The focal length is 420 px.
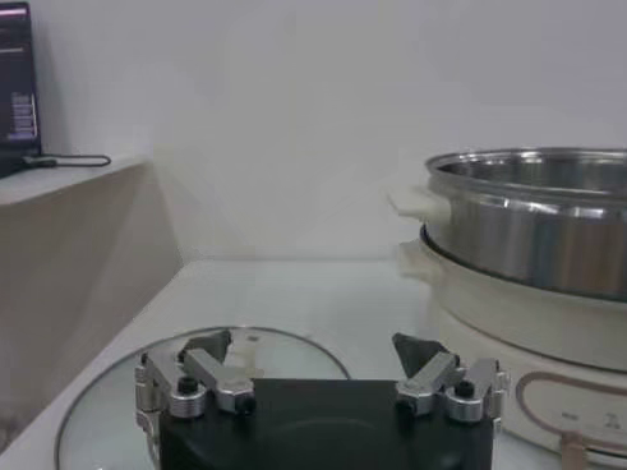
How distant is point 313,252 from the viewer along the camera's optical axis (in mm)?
792

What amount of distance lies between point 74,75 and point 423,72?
2.067 ft

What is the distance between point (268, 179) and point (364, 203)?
0.180 m

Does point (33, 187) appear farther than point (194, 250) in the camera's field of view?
No

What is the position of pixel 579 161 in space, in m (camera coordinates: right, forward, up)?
(0.313, 0.504, 0.087)

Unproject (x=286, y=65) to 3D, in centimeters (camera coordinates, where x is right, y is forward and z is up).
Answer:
(-4.7, 72.3, 29.1)

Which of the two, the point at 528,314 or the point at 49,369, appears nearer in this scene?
the point at 528,314

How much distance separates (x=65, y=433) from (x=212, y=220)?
467 millimetres

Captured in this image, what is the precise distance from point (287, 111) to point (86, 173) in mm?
344

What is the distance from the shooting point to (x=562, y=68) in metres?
0.681

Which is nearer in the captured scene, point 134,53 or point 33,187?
point 33,187

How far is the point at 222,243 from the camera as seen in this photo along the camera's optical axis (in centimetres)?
80.6

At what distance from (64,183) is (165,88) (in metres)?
0.293

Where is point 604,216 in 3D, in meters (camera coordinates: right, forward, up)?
(0.191, 0.280, 0.012)

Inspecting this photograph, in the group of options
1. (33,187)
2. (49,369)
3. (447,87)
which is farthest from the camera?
(49,369)

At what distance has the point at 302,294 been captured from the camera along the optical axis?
65.4 cm

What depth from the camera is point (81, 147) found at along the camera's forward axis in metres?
0.790

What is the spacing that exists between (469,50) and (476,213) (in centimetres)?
46.5

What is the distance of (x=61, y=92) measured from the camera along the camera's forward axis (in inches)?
30.32

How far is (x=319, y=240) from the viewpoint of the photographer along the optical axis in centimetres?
78.8

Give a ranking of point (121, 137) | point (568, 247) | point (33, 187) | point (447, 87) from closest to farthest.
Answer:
point (568, 247), point (33, 187), point (447, 87), point (121, 137)

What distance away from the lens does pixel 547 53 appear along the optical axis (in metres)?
0.678

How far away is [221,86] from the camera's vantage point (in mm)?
741
